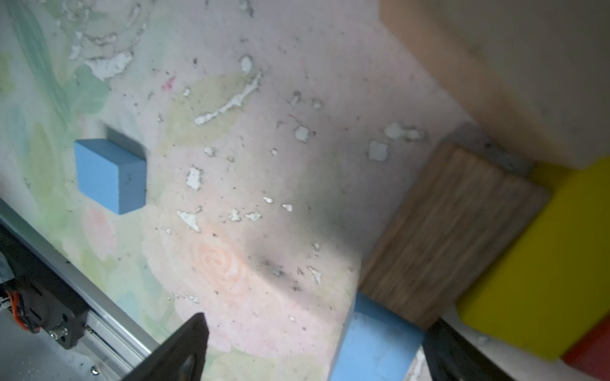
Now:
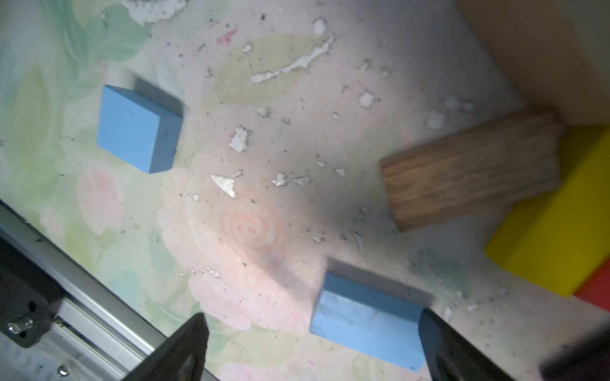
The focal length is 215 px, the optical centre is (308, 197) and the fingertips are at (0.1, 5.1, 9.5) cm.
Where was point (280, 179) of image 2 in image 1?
[234, 215]
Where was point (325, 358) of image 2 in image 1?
out of view
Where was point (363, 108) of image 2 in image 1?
[300, 142]
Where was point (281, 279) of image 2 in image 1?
[250, 308]
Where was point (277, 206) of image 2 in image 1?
[236, 240]
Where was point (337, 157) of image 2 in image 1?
[283, 193]
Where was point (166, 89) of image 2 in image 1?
[129, 135]
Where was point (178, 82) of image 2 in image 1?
[138, 128]
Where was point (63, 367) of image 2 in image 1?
[94, 367]
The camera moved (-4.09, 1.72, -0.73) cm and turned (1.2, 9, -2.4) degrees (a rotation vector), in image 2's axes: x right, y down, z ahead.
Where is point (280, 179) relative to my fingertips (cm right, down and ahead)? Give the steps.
Same point in image 1: (234, 215)
Lens distortion: small
Without the rotation = (234, 215) rotated by (-1.2, -9, 2.4) degrees = (193, 217)
Shift in x = 193 - 280 = -87 px
Pixels from centre = 193 - 308 = -115 px
Depth = (focal length × move right - pixels from centre × move ahead) / shift = (215 × (-4.09) - (-115) × (-0.73)) / (-87) = (-879.35 - 83.95) / (-87) = -963.3 / (-87) = 11.1 cm
Right of the camera = (x - centre x) × depth / focal length = (280 - 308) × 11.1 / 215 = -1.4 cm
Down from the camera = (y - centre y) × depth / focal length = (179 - 197) × 11.1 / 215 = -0.9 cm
From the fingertips = (right, down, depth) - fingertips = (-1.4, -0.9, 11.1) - (0.1, 5.1, 9.5) = (-1.5, -6.0, 1.6) cm
Is that point where the fingertips would close? no
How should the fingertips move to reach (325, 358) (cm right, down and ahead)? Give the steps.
Same point in image 1: out of view, so can't triangulate
Estimated depth ≈ 13.7 cm
Right of the camera ≈ 1.1 cm
Down from the camera ≈ 9.6 cm
From the fingertips = (right, down, depth) - fingertips = (1.1, 9.6, 13.7) - (0.1, 5.1, 9.5) = (1.0, 4.5, 4.2) cm
Is that point where the fingertips would close? no
